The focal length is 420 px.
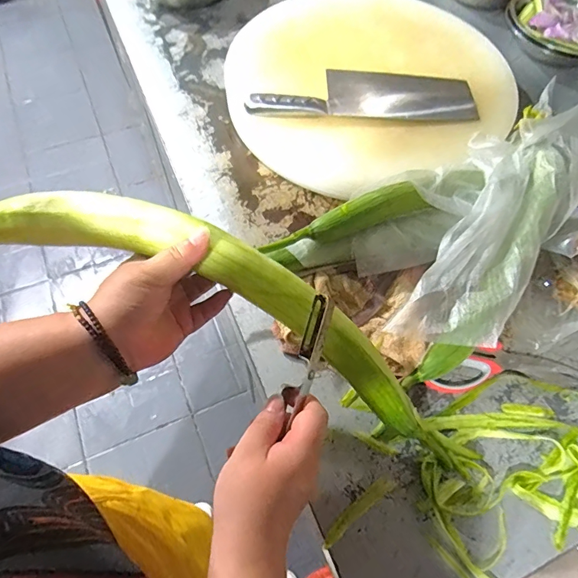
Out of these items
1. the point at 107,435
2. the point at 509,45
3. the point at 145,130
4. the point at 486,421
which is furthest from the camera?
the point at 145,130

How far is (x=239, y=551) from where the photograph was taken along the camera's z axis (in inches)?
10.30

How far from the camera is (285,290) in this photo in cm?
33.4

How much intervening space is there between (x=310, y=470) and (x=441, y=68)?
1.970 feet

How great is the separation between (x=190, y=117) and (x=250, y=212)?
0.197 m

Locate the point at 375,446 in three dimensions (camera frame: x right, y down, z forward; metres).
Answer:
(0.086, 0.158, 0.418)

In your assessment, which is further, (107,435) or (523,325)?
(107,435)

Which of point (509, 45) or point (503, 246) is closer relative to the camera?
point (503, 246)

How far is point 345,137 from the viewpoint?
558mm

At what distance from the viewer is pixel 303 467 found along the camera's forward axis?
0.953 ft

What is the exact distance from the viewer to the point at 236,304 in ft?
1.615

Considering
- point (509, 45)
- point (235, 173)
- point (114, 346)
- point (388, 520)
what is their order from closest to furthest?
point (114, 346), point (388, 520), point (235, 173), point (509, 45)

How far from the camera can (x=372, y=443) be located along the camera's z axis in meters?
0.420

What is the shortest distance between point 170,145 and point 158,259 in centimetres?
35.4

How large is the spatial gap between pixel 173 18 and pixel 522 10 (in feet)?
1.949

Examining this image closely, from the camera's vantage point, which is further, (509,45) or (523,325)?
(509,45)

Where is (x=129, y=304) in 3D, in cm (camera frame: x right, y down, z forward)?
(-11.0, 1.1, 29.0)

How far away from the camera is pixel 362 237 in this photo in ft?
1.500

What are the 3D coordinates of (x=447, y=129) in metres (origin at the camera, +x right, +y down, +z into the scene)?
(0.216, -0.217, 0.569)

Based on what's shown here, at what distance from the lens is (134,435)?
1.181 metres

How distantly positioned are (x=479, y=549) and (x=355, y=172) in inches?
17.16

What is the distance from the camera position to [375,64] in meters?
0.631

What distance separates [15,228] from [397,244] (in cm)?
36.2
